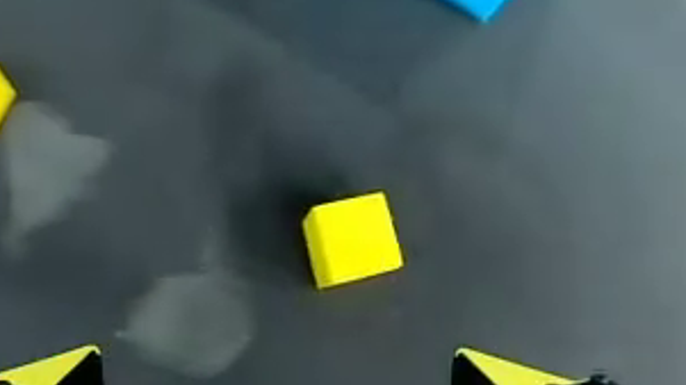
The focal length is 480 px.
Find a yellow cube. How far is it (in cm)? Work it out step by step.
Position in the image: (352, 240)
Opposite edges: (342, 201), (361, 279)
Span in the image = sqrt((361 - 342)**2 + (279 - 201)**2) = 80 px
True span ~ 3.0 cm
Depth = focal length * true span / span in the image = 480 * 3.0 / 80 = 18.0 cm
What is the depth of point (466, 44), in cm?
25.3
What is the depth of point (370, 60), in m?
0.242
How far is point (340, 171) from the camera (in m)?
0.221
